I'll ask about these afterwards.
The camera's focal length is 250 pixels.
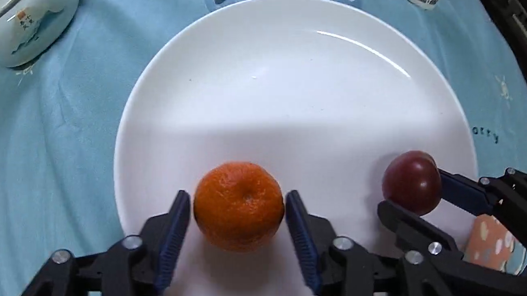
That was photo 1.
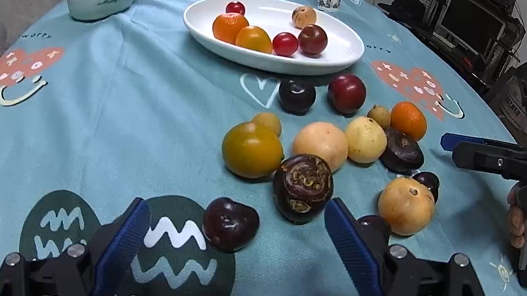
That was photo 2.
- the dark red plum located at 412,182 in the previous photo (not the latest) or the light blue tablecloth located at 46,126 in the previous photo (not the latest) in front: the dark red plum
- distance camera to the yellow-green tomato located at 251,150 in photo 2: 0.154 metres
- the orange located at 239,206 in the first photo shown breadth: 0.042 metres
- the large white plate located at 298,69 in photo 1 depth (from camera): 0.182 metres
